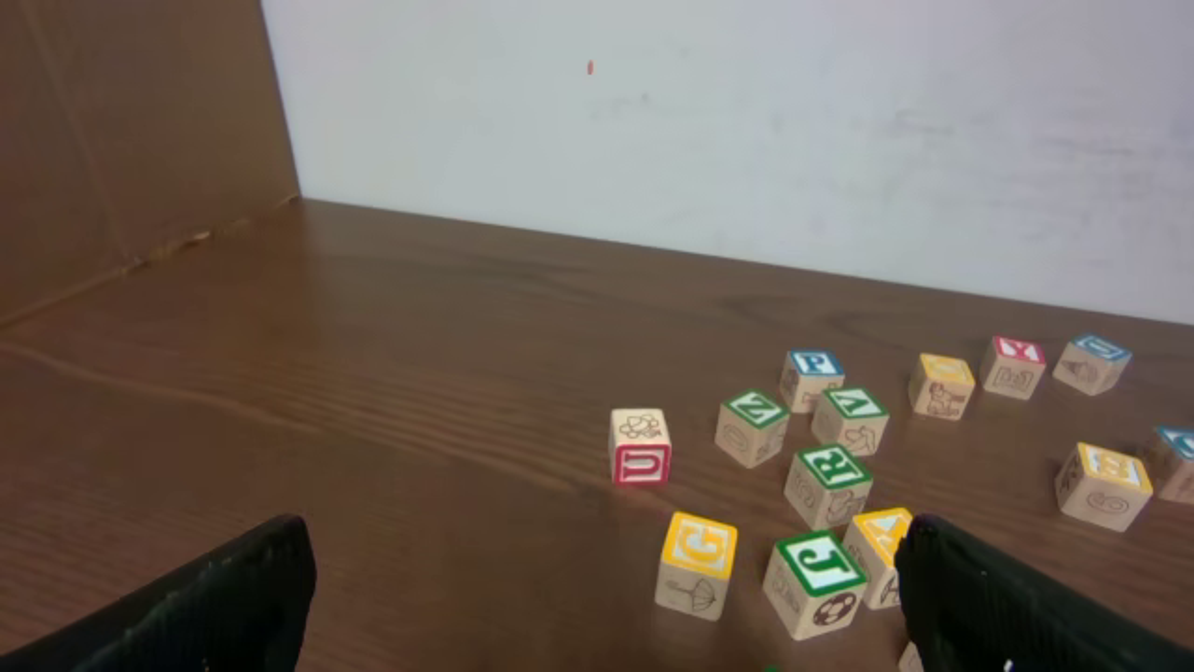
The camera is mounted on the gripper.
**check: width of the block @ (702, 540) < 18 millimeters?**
No

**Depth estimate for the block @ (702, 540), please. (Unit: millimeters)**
Approximately 268 millimeters

